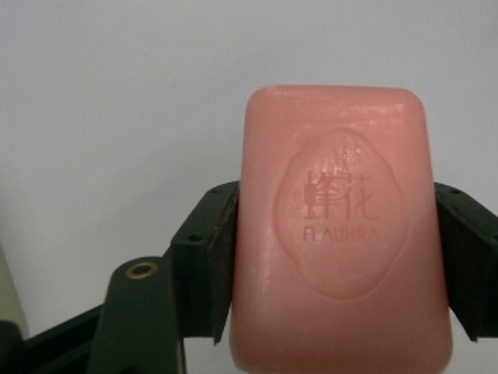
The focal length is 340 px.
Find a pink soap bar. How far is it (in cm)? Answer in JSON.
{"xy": [340, 310], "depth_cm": 7.3}
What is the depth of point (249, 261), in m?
0.077
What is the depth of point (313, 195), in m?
0.080
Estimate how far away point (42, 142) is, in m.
0.191
